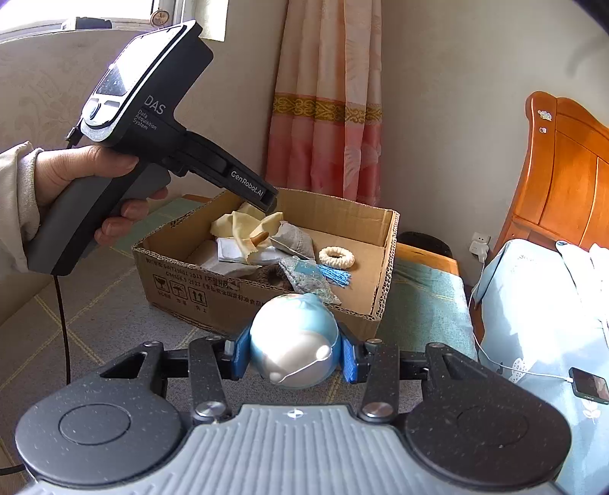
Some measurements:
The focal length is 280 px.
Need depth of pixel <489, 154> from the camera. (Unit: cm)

90.3 cm.

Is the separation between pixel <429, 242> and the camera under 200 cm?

Yes.

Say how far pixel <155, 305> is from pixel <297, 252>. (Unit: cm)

18.4 cm.

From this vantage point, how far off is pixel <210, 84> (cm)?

52.7 cm.

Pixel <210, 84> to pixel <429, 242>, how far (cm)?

104.4 cm.

